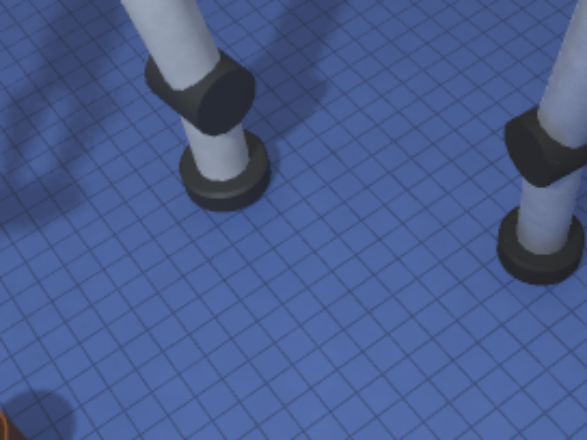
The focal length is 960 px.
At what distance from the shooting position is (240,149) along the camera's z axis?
1048mm

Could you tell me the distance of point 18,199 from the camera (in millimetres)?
1132

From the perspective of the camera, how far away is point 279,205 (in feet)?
3.55

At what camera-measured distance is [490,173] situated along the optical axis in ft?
3.52

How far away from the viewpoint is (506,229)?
98.8 centimetres

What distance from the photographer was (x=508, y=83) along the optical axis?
1.15m
